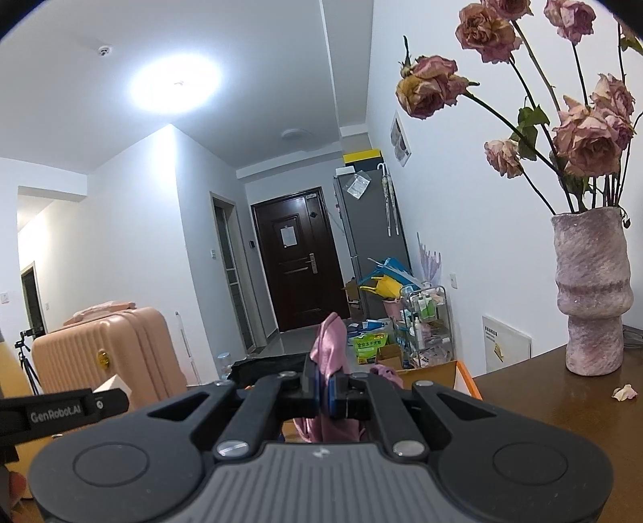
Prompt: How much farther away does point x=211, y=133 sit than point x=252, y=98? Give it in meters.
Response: 0.48 m

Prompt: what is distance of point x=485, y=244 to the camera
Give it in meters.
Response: 1.12 m

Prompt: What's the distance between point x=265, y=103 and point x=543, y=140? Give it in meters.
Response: 2.87 m

